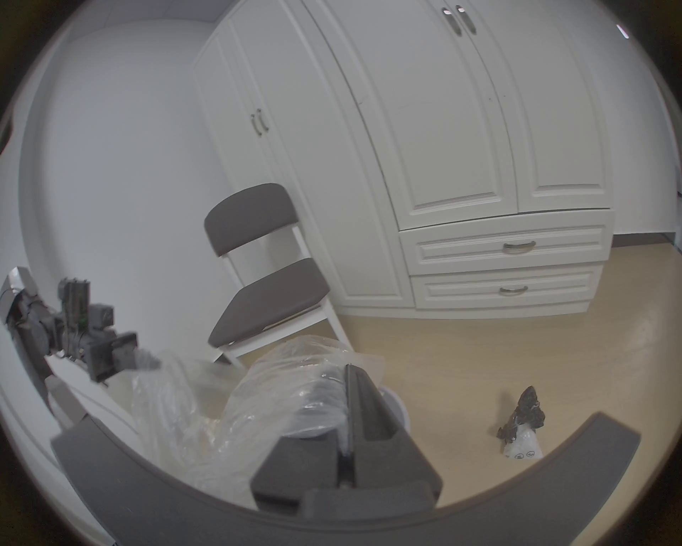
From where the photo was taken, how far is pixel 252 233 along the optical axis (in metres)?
0.701

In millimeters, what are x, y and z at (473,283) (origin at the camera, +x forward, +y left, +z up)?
(595, -494, -37)

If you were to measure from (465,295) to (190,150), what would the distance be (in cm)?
157.3

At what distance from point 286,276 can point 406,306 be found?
21.18 inches

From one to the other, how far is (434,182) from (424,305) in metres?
0.495

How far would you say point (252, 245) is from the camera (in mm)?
1082

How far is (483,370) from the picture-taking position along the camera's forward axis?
48.7 centimetres

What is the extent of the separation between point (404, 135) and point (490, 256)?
1.528ft

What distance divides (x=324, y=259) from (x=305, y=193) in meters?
0.312

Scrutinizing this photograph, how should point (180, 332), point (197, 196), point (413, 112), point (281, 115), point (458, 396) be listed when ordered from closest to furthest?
1. point (413, 112)
2. point (458, 396)
3. point (281, 115)
4. point (180, 332)
5. point (197, 196)

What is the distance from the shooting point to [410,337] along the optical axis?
758 millimetres

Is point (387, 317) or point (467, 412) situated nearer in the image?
point (467, 412)

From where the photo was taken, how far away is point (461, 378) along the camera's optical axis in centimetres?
50.4

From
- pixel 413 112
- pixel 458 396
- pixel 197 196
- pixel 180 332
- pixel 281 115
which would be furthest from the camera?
pixel 197 196

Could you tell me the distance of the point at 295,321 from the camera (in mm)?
494

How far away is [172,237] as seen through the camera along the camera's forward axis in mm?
763

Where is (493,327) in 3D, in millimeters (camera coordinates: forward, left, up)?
(604, -621, -218)

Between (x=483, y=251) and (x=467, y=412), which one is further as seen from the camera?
(x=483, y=251)

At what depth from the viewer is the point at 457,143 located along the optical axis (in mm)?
397

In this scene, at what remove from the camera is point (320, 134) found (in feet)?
1.798

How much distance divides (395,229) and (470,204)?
0.857 feet

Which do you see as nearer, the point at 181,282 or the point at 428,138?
the point at 428,138

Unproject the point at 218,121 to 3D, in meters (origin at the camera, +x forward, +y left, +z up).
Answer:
(0.666, 0.634, 0.787)
